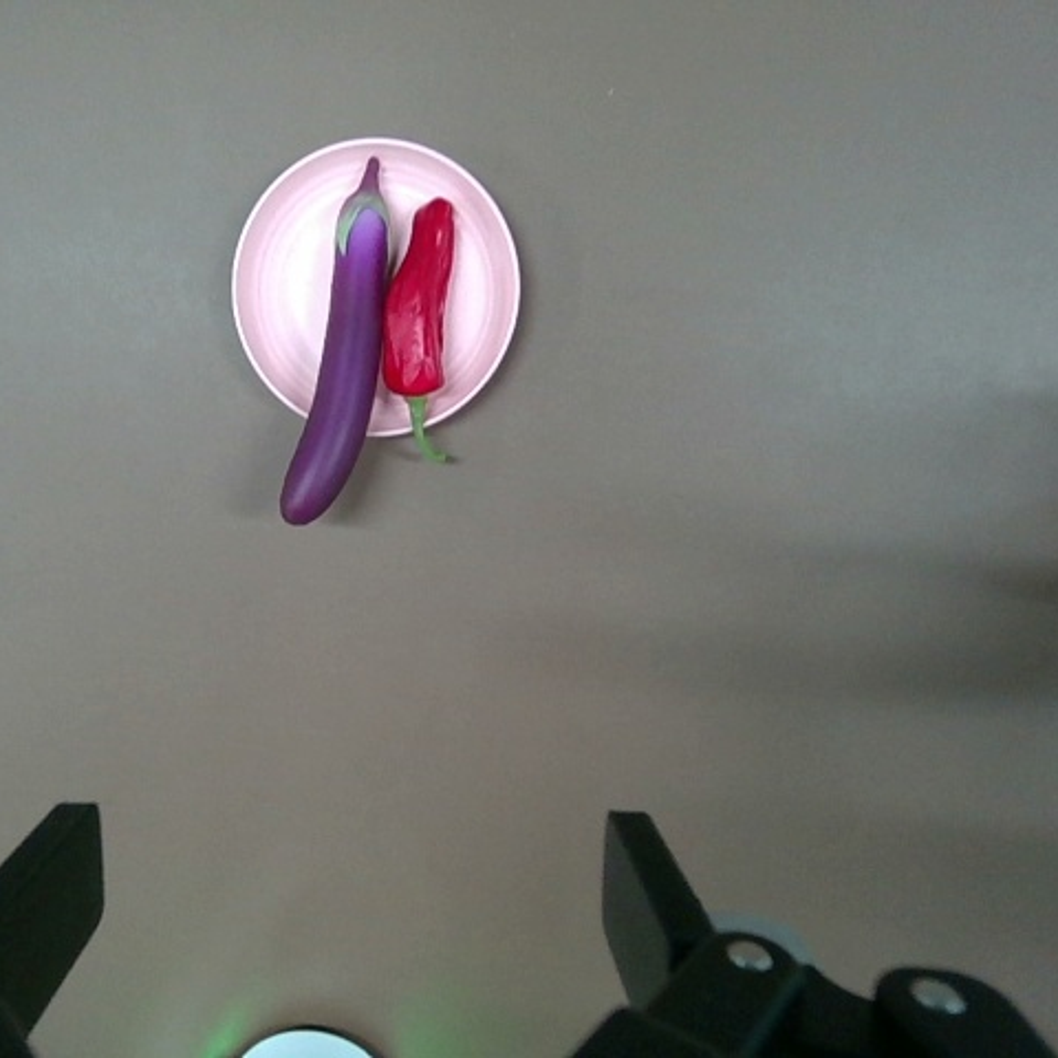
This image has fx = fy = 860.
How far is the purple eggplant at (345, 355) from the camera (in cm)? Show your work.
True span: about 22.4 cm
Edge pixels: (312, 518), (380, 192)
Apparent span = sqrt((380 - 312)^2 + (518 - 192)^2) = 333 px
Depth = focal length * true span / apparent span = 860 * 22.4 / 333 = 57.8 cm
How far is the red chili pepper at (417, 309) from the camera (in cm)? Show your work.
True span: about 15.1 cm
Edge pixels: (415, 437), (420, 210)
Apparent span = sqrt((420 - 415)^2 + (437 - 210)^2) = 227 px
Depth = focal length * true span / apparent span = 860 * 15.1 / 227 = 57.2 cm
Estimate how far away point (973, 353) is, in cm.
59.1
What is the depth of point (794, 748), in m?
0.649
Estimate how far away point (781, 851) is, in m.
0.664
